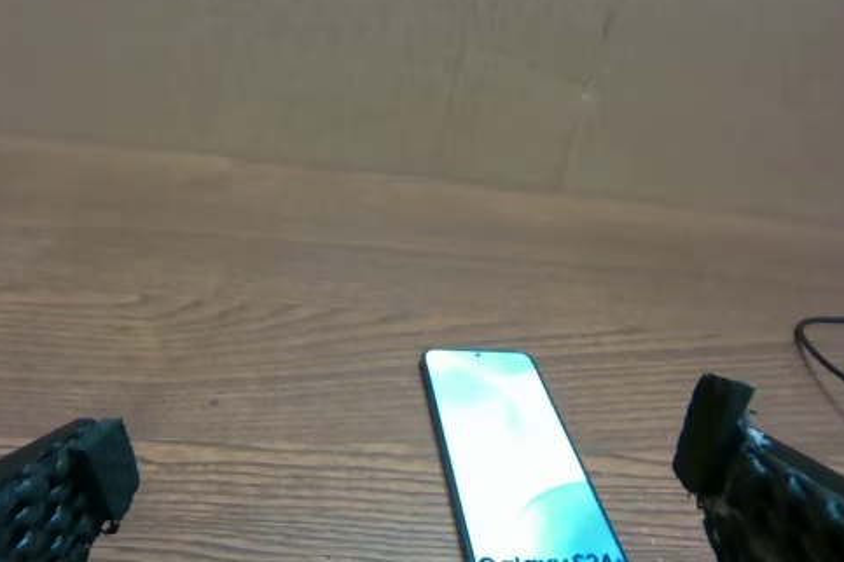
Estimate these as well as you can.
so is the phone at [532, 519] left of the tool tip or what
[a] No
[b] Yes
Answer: a
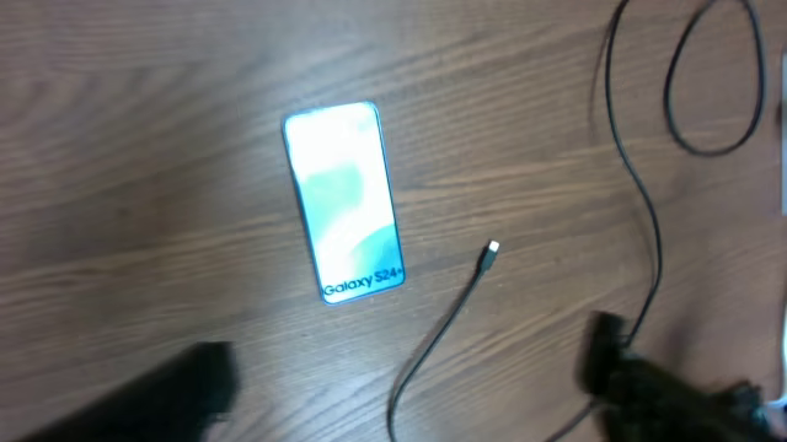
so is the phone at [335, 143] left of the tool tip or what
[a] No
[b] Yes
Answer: b
